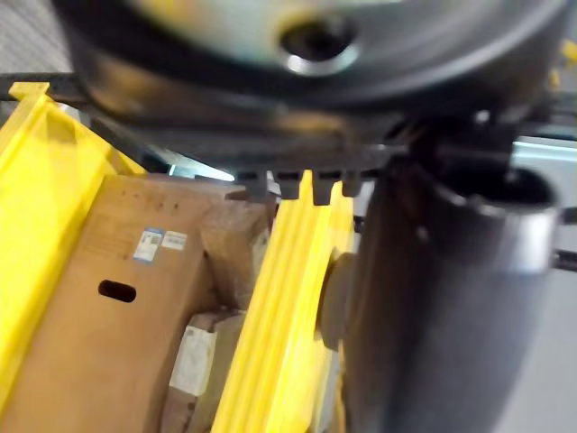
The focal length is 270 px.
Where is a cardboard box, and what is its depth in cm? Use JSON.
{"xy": [235, 234], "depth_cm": 42.4}
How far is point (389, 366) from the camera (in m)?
0.063
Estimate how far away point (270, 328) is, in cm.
24.2
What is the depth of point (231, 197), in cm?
49.7
